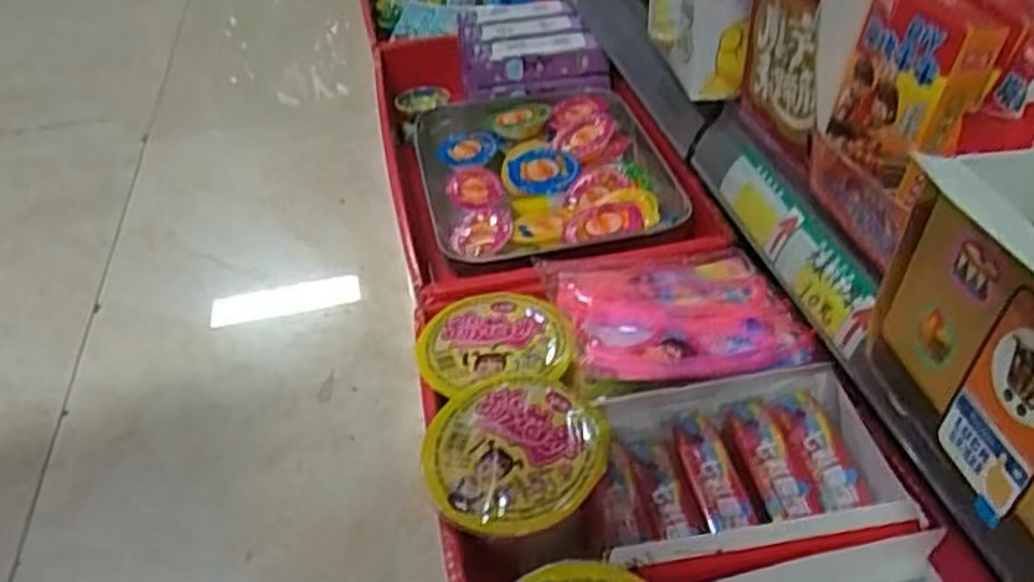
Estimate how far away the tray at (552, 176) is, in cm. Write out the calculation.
Edge pixels: (428, 211), (669, 167)
Actual span ≈ 21.1 cm
Span in pixels = sqrt((669 - 428)^2 + (211 - 167)^2) = 245 px
Focal length ≈ 830 px
Depth = focal length * actual span / span in pixels = 830 * 21.1 / 245 = 71.5 cm
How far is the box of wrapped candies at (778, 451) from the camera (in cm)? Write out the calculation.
Edge pixels: (607, 556), (918, 504)
Actual span ≈ 16.2 cm
Span in pixels = sqrt((918 - 607)^2 + (556 - 504)^2) = 315 px
Depth = focal length * actual span / span in pixels = 830 * 16.2 / 315 = 42.7 cm
